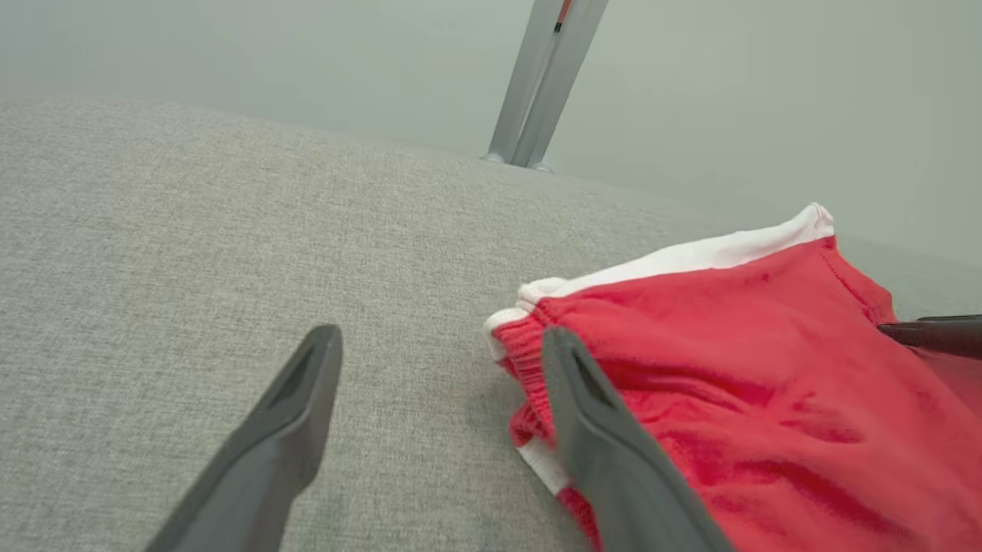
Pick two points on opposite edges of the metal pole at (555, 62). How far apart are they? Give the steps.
Real size ≈ 7.7 cm
Opposite edges: (519, 50), (579, 70)
Apparent size = √((579 − 519)² + (70 − 50)²) = 63 px
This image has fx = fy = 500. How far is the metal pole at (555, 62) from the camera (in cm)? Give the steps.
Depth = focal length × real size / apparent size = 500 × 7.7 / 63 = 61.1 cm
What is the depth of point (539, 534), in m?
0.150
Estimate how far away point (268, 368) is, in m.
0.172
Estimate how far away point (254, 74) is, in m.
0.581
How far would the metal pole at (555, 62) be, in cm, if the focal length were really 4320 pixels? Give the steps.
Depth = focal length × real size / apparent size = 4320 × 7.7 / 63 = 528.0 cm
